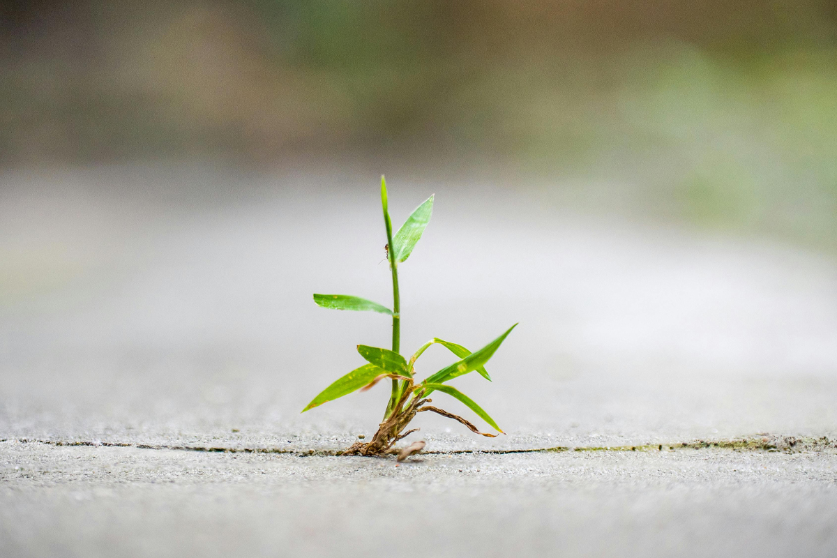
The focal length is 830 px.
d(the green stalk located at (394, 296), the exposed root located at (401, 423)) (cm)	4.2
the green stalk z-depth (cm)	24.1
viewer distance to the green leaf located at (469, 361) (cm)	24.0
